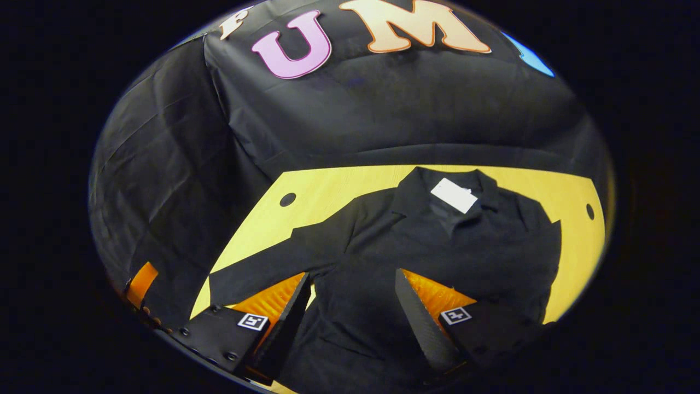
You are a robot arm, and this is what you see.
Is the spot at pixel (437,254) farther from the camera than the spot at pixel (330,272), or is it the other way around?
spot at pixel (330,272)
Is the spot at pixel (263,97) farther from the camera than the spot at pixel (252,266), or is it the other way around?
spot at pixel (263,97)
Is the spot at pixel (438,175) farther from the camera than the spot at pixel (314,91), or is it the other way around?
spot at pixel (314,91)
